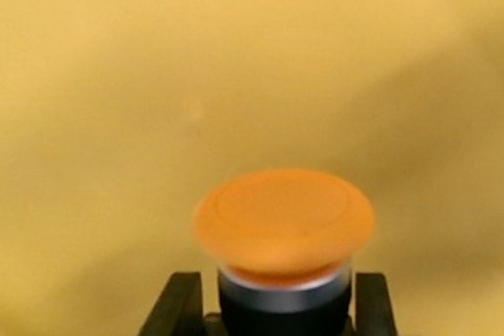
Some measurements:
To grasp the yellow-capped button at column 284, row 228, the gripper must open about 38 millimeters.
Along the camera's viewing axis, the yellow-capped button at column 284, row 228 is 133 millimeters out.
